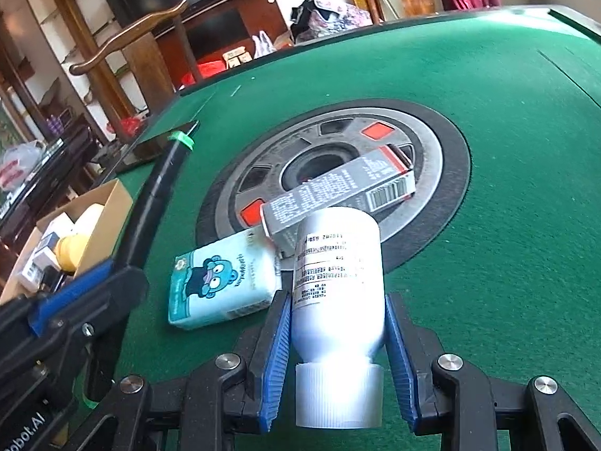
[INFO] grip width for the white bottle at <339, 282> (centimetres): 3.0
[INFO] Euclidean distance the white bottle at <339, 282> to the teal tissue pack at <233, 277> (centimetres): 9.9
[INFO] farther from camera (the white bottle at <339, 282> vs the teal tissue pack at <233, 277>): teal tissue pack
